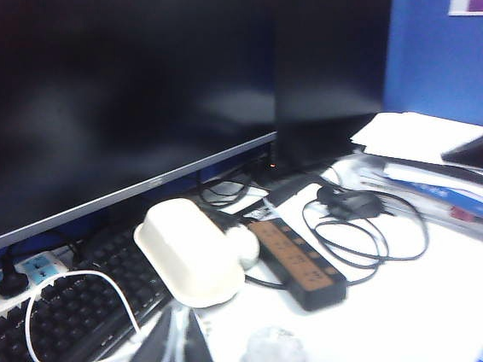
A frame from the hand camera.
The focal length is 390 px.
(1) in gripper-cam coordinates, is the octopus at (275, 347) an up move or a down move?
Solution: down
(2) If the gripper moves 0.4 meters in the direction it points, is it still short of the octopus at (275, 347), or not? Yes or no?
Solution: no
(3) is the gripper right of the octopus at (275, 347)
Yes or no?
Solution: no
